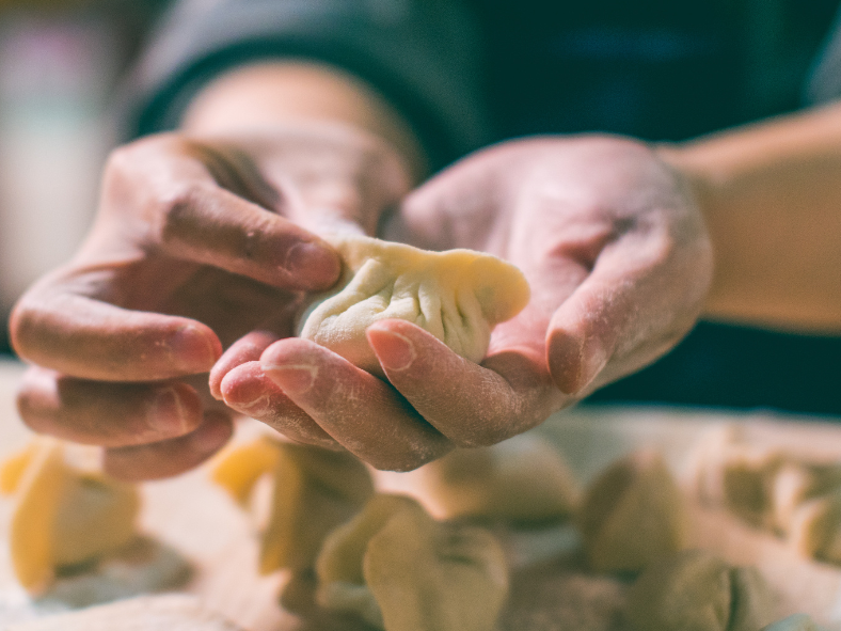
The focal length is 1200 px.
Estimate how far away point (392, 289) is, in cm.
37.1
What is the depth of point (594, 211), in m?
0.413
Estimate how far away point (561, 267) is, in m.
0.399
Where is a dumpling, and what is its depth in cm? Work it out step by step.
Location: (413, 298)
Endpoints: (301, 313), (528, 289)
Size in pixels = √((528 − 301)² + (313 − 289)²) = 228 px
Physical size ≈ 7.0 cm
Distance from the camera = focal length × physical size ÷ size in pixels = 1200 × 7.0 ÷ 228 = 36.8 cm
